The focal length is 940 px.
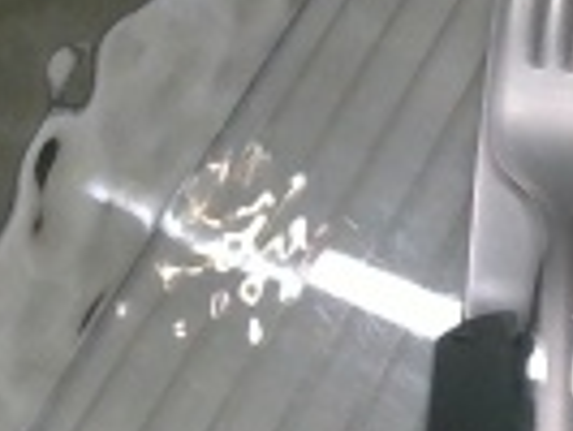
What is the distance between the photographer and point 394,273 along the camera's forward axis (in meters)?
0.160

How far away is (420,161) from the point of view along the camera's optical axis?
0.553 feet

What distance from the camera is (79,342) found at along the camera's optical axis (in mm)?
168

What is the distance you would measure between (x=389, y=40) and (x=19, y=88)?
7.2 cm

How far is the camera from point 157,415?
0.159 metres

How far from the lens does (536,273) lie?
5.81 inches

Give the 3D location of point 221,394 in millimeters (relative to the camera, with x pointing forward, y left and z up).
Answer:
(157, 10, -30)

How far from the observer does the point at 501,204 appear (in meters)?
0.157

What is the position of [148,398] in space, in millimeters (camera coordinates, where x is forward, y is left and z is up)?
(160, 22, -31)

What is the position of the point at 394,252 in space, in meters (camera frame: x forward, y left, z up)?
(0.162, -0.019, -0.006)

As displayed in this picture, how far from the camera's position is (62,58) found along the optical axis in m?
0.143

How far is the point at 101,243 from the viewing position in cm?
16.4

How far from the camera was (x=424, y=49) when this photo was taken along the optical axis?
17.9cm

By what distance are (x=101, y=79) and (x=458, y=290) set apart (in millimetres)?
65

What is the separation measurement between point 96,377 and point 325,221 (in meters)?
0.047
